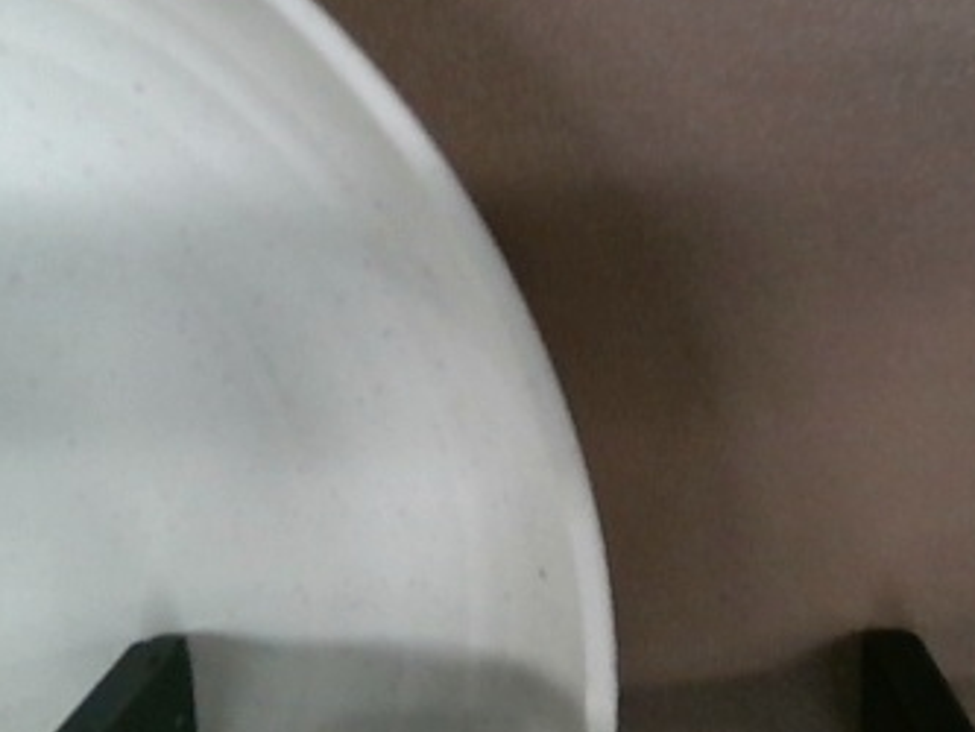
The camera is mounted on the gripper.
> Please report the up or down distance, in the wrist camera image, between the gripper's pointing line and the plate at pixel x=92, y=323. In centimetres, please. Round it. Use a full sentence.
In the tool frame, the up-or-down offset from the tool line to the plate is 5 cm up.
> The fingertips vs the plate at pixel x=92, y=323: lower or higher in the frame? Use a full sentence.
In the frame, the fingertips appear lower than the plate at pixel x=92, y=323.
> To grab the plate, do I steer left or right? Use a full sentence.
To bring the tool in line with the plate, nudge it left.
